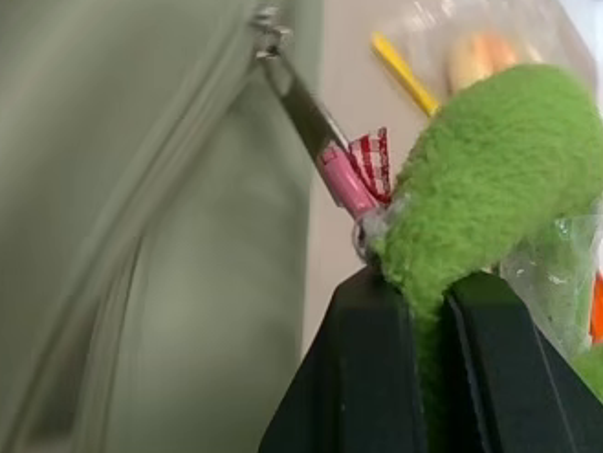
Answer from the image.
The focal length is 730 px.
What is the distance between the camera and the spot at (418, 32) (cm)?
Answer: 48.4
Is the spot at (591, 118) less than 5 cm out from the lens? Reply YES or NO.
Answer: NO.
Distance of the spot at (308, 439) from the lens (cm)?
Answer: 6.8
